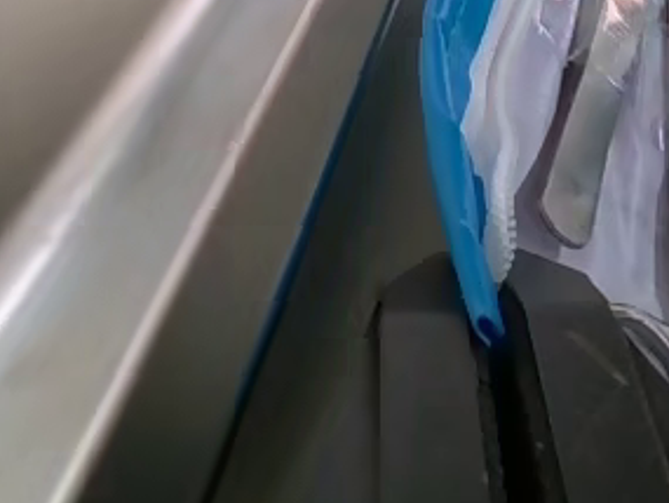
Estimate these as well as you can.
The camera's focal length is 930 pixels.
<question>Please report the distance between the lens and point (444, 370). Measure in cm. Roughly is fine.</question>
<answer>It's about 7 cm away.</answer>
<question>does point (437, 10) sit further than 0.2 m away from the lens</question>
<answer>no</answer>
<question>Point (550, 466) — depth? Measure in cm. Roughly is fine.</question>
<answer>Point (550, 466) sits about 6 cm away.</answer>
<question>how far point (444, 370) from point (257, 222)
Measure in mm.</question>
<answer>44 mm</answer>
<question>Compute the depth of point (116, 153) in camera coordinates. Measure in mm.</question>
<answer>It's about 115 mm away.</answer>
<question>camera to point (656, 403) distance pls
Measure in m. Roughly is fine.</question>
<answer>That's 0.07 m.</answer>
